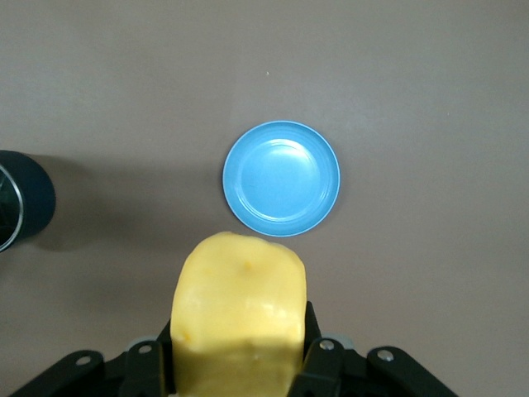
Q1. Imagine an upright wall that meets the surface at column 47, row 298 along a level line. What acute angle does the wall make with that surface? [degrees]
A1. roughly 90°

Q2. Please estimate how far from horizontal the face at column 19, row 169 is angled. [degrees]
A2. roughly 86°

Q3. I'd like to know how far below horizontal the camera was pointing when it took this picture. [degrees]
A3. roughly 80°

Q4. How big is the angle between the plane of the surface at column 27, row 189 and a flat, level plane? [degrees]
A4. roughly 86°

